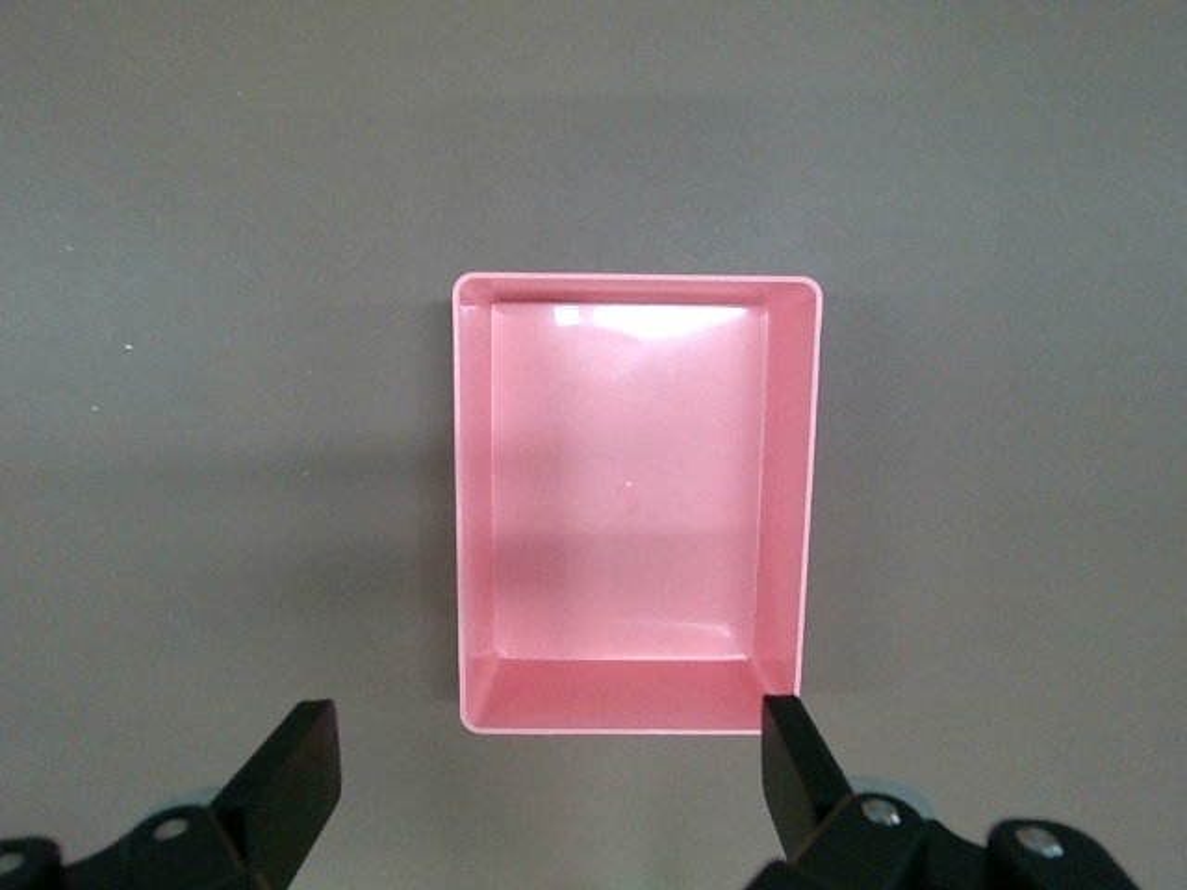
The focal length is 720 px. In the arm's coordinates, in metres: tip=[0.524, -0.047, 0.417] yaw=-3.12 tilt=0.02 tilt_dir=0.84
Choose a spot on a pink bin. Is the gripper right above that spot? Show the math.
Pink bin: pixel (637, 408)
Going straight down, the gripper lands at: (587, 453)
Error right in the picture ~ 0.040 m
Error up in the picture ~ 0.035 m
Picture right, in the arm's axes = (cos(yaw), sin(yaw)) = (cos(-3.12), sin(-3.12)) = (-1.000, -0.022)
Picture up, in the arm's axes = (-sin(yaw), cos(yaw)) = (0.022, -1.000)
Move = error right * picture right + error up * picture up = 0.040 * (-1.000, -0.022) + 0.035 * (0.022, -1.000) = (-0.039, -0.036) m
New position = tip + move = (0.524, -0.047) + (-0.039, -0.036) = (0.485, -0.083) m
Distance to move = sqrt((-0.039)**2 + (-0.036)**2) = 0.053 m
Lined up (within 0.02 m)? 0.053 >= 0.02, so no
